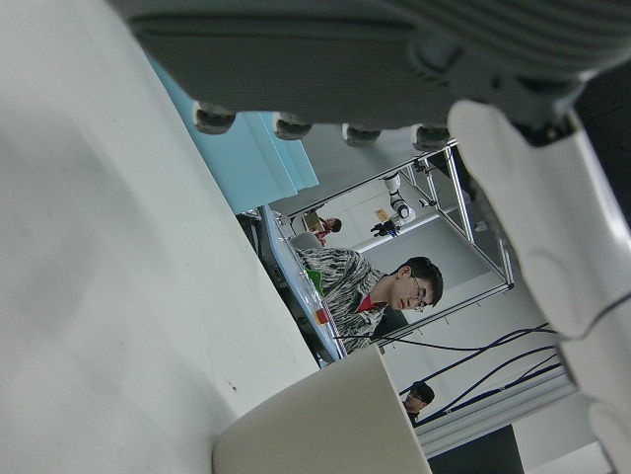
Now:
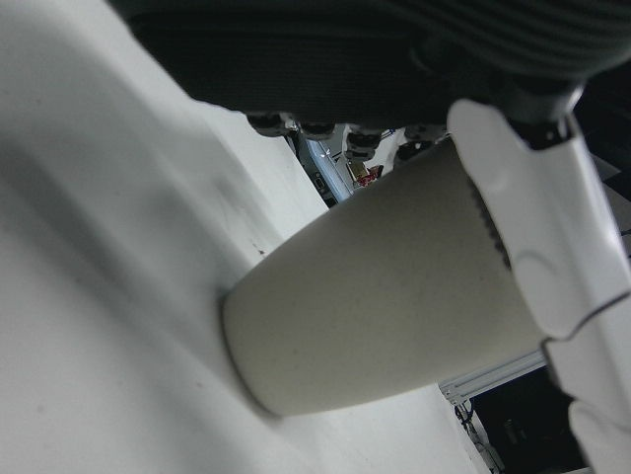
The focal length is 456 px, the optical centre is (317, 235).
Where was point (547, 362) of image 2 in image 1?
on the gripper
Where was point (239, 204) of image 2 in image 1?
[220, 349]
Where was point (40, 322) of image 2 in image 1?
out of view
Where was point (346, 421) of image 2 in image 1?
out of view
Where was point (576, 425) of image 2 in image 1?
on the gripper
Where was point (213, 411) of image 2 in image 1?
out of view
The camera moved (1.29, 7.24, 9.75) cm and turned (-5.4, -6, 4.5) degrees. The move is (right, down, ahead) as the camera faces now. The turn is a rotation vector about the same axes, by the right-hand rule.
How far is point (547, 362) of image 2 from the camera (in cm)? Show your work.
Match in image 1: it moves with the camera, so can't triangulate
Estimated depth ≈ 8.5 cm
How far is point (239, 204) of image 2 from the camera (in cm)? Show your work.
Match in image 1: (220, 349)
Lens distortion: small
Without the rotation = (220, 349) rotated by (5.4, 6, -4.5) degrees = (278, 308)
Disparity in y = 308 - 204 = 104 px
Pixels from centre = 308 - 235 = 73 px
Depth = (focal length · move down - pixels from centre · move ahead) / disparity = (456 · 7.24 - 73 · 9.75) / 104 = (3301.44 - 711.75) / 104 = 2589.69 / 104 = 24.9 cm
